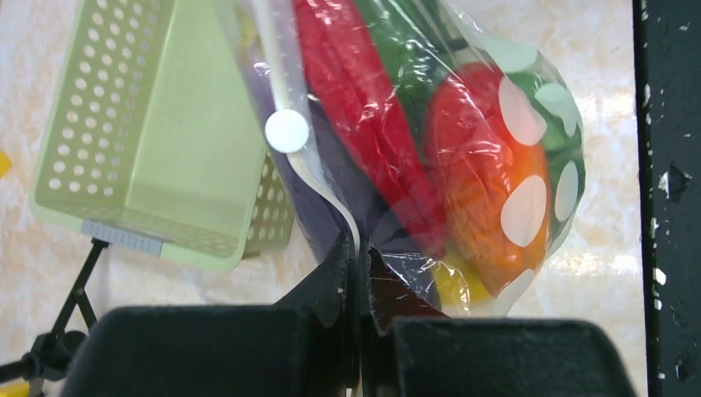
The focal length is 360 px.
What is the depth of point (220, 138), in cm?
34.3
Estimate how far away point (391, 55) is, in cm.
13.3
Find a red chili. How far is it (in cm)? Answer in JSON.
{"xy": [349, 80], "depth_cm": 12.7}
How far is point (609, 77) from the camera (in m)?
0.258
